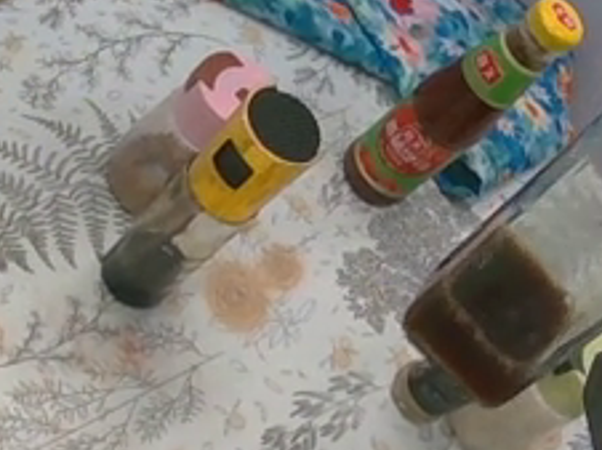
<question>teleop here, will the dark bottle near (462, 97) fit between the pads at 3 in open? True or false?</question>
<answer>True</answer>
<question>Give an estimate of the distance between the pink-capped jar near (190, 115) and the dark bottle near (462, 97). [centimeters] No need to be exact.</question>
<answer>18 cm</answer>
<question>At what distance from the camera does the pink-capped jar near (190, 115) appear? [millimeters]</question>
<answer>543 mm</answer>
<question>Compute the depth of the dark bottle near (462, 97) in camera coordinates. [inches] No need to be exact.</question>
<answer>25 in</answer>
